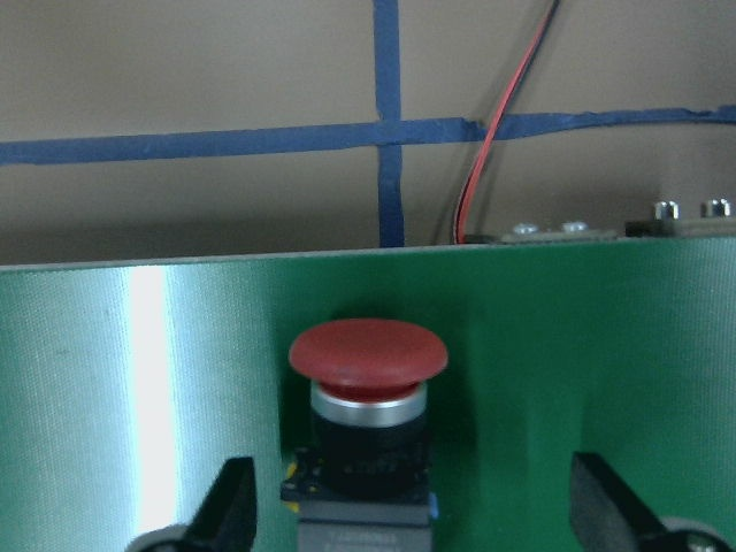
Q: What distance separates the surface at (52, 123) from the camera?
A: Its depth is about 22.5 centimetres.
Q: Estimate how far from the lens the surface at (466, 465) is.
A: It's about 16.0 centimetres away.
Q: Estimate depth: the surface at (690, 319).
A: Maybe 15.3 centimetres.
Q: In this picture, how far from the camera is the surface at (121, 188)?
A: I'd say 22.6 centimetres.
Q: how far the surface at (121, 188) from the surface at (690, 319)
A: Roughly 21.6 centimetres in a straight line.
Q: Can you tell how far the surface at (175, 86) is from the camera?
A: Roughly 22.2 centimetres from the viewpoint.
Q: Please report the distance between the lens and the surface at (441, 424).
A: Depth: 15.8 centimetres.
